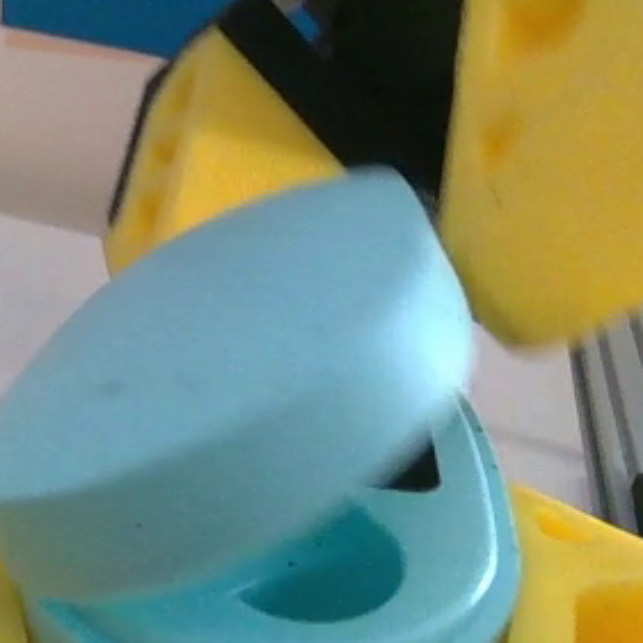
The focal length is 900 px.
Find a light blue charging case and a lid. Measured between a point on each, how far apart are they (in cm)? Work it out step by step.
Light blue charging case: at (239, 600), depth ~ 6.3 cm
Lid: at (218, 390), depth ~ 6.4 cm
Difference in the image plane ~ 1.5 cm
Depth difference = 6.4 - 6.3 = 0.1 cm
Straight-line distance = sqrt(difference in the image plane**2 + depth difference**2) = sqrt(1.5**2 + 0.1**2) = 1.5 cm
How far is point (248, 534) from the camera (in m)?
0.060
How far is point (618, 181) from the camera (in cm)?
8.0
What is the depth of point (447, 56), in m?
0.159
